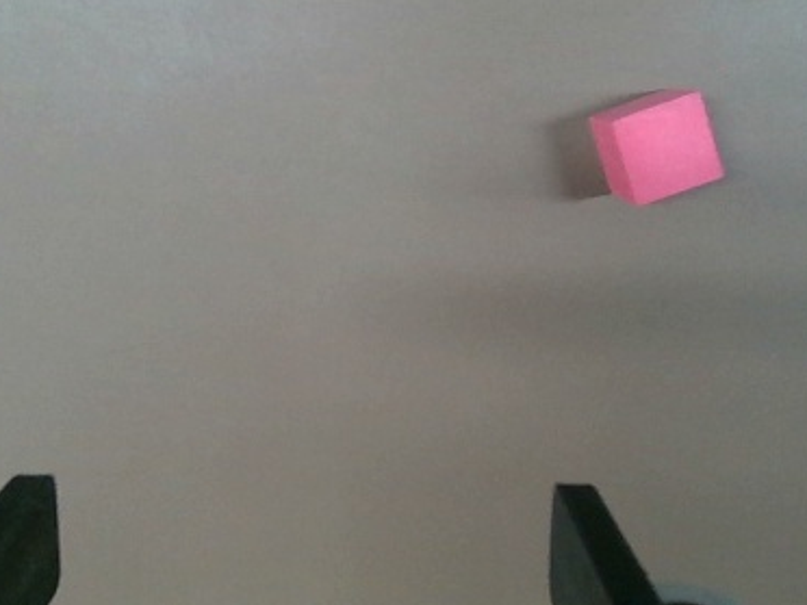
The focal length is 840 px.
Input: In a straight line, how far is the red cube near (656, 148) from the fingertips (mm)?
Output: 440 millimeters
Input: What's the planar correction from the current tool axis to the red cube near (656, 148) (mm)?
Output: right 202 millimeters; up 70 millimeters
